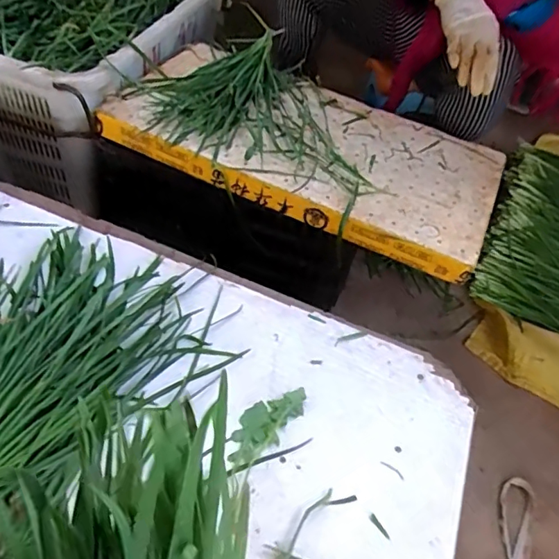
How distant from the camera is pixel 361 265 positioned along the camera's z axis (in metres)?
1.094

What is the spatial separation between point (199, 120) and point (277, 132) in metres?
0.128

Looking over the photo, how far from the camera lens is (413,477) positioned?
0.537m

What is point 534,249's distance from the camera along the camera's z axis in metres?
1.111

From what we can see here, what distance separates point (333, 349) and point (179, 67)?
0.635m

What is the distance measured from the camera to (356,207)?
30.36 inches

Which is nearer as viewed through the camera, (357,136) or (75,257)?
(75,257)

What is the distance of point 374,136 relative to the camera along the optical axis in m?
0.905

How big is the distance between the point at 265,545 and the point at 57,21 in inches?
37.99

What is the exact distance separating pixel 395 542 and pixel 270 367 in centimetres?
21.4

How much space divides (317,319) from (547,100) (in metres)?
0.829

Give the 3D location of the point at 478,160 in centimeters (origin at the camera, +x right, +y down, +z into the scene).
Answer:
(33.3, -19.9, 88.2)

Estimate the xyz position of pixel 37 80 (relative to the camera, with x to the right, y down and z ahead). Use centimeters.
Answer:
(-36.2, -29.7, 78.7)

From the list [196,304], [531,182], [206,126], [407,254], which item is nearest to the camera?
[196,304]

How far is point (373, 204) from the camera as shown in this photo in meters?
0.782

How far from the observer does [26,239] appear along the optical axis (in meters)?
0.648

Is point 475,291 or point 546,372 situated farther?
point 475,291

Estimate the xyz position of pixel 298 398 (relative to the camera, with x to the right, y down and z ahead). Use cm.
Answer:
(2.1, 12.9, 57.0)

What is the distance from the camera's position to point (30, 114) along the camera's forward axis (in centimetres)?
85.8

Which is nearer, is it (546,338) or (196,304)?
(196,304)

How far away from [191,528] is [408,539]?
1.148ft

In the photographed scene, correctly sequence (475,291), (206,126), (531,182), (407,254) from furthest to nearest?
1. (531,182)
2. (475,291)
3. (206,126)
4. (407,254)

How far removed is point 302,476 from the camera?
0.519m
